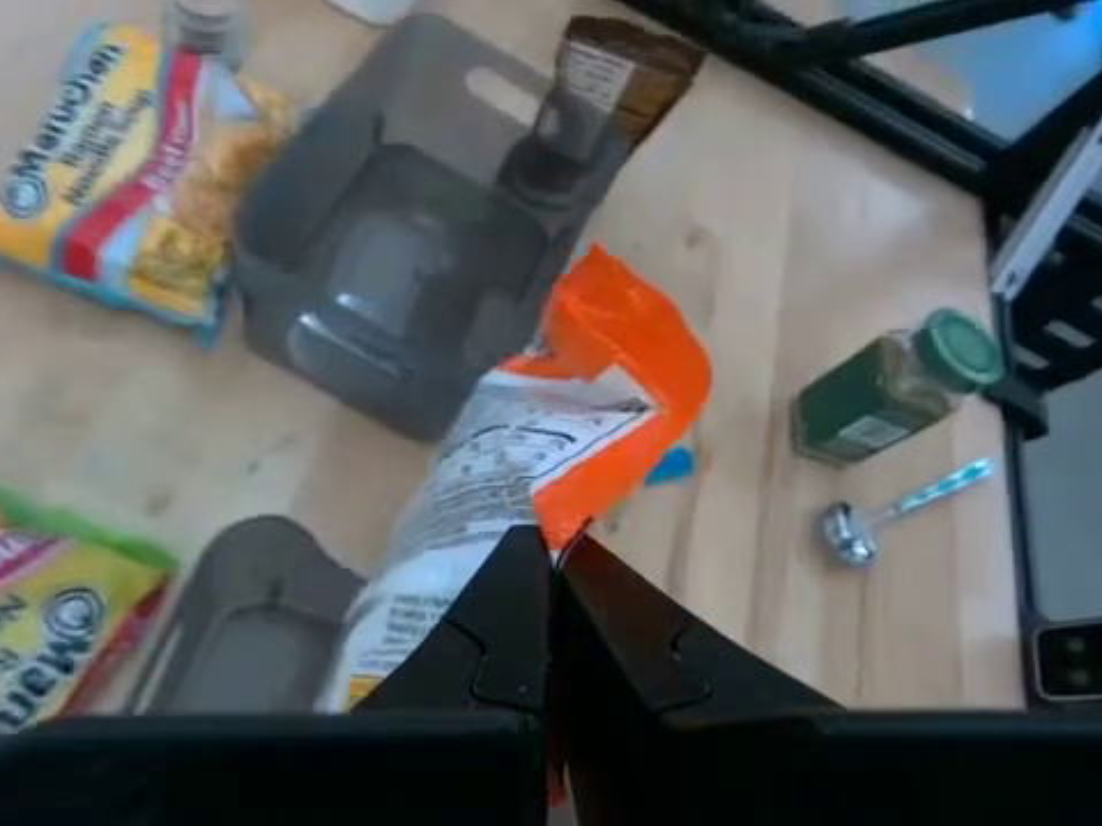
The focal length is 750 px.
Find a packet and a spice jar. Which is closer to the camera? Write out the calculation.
Packet: at (104, 217), depth ≈ 32.4 cm
Spice jar: at (898, 387), depth ≈ 38.3 cm
Comparison: 32.4 < 38.3
Closer to the camera: packet
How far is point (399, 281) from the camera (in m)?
0.409
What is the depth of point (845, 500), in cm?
44.2
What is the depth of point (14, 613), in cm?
25.8
